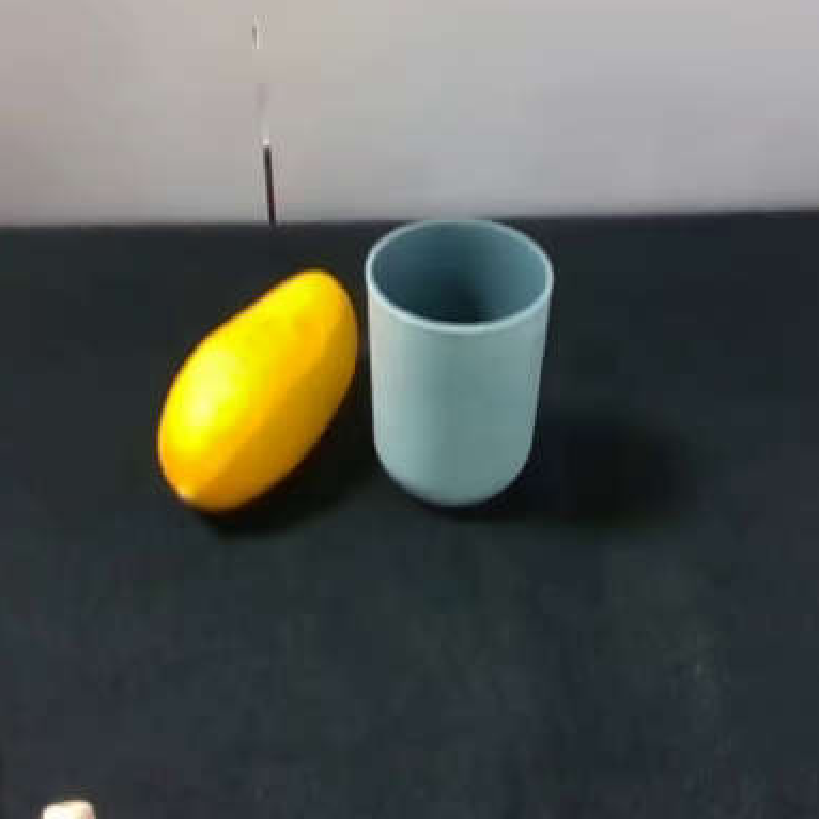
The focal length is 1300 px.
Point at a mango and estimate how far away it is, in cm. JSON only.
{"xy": [261, 388], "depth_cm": 51.7}
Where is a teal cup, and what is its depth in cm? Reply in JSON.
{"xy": [458, 362], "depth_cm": 47.8}
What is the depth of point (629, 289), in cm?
66.0
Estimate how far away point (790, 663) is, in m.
0.496
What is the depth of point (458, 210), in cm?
70.9
